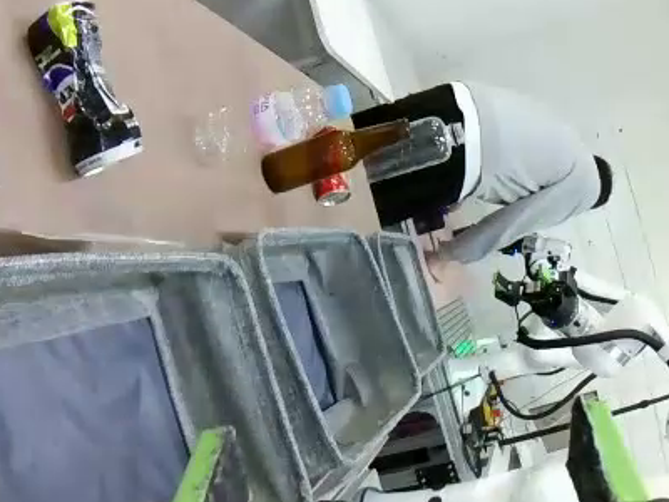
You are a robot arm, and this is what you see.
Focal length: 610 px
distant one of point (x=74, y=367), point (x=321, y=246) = point (x=321, y=246)
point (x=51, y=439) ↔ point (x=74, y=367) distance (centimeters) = 6
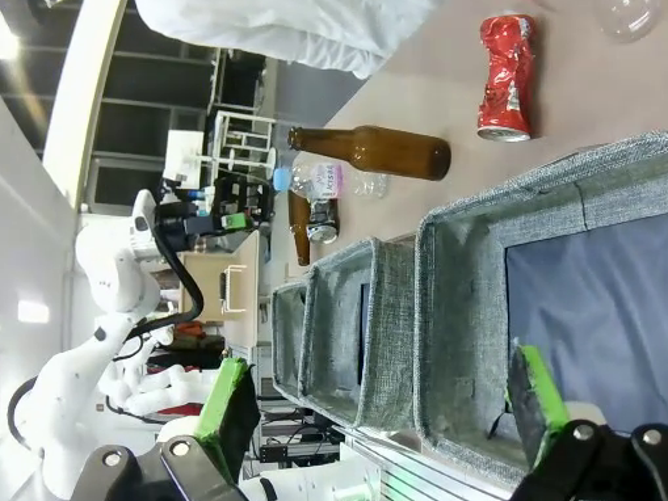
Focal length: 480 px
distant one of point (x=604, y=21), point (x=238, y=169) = point (x=238, y=169)
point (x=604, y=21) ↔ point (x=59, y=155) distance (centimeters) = 548
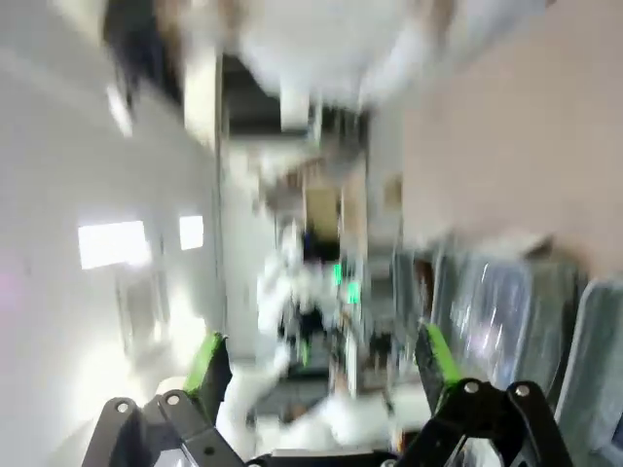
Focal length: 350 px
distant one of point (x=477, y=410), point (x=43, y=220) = point (x=43, y=220)
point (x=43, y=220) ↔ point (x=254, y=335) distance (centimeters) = 425
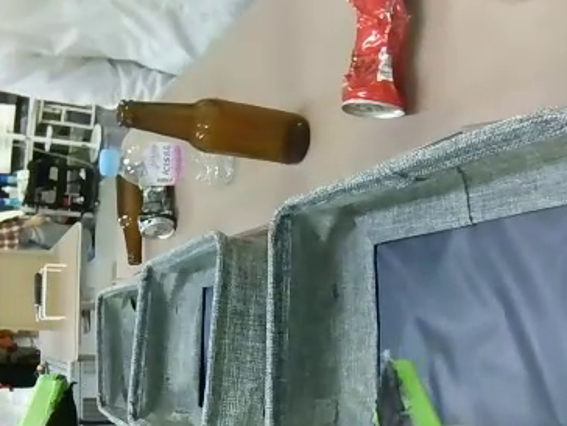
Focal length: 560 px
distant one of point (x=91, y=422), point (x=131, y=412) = point (x=91, y=422)
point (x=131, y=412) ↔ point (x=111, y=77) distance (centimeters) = 52
